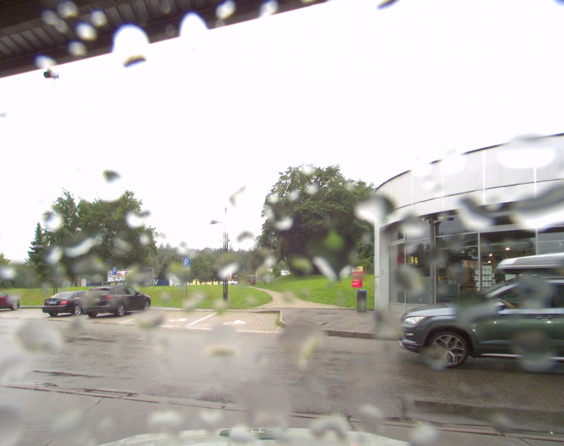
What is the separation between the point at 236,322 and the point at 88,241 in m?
40.3

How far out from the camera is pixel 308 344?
9.33 meters

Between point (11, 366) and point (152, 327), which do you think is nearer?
point (11, 366)

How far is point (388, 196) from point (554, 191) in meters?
5.64

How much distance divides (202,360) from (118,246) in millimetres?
46832

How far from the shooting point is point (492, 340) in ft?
22.4

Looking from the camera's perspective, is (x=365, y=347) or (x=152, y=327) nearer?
(x=365, y=347)

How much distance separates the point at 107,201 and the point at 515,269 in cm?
6029

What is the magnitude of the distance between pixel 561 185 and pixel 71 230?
5565 centimetres

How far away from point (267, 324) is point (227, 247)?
977cm

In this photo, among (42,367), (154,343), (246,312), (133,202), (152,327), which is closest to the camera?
(42,367)

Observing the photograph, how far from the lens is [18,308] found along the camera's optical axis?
2943 cm

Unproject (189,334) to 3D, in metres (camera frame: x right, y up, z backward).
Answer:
(-2.86, -3.38, -11.52)

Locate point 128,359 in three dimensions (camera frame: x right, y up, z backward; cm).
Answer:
(-317, -275, -752)

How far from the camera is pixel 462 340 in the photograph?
6.87m

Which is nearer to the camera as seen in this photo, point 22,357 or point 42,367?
point 42,367

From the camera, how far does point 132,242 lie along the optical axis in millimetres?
51501

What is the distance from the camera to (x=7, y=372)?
6246 millimetres

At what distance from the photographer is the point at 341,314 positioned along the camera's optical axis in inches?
629

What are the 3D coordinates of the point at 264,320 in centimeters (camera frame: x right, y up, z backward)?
(-76, -394, -1576)

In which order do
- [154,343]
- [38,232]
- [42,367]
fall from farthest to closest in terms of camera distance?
[38,232] > [154,343] > [42,367]

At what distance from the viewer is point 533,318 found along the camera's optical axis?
6705 millimetres

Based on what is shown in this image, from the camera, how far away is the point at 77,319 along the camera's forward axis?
18446 mm
